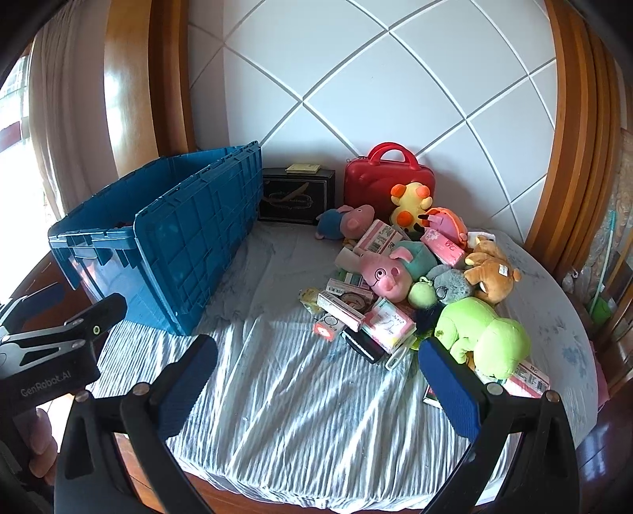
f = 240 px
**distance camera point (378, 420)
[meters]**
Somewhere near 0.341 m.

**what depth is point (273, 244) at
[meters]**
Around 0.768 m.

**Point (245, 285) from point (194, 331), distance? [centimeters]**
They're about 18.6 cm apart.

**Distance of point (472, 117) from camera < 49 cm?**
no

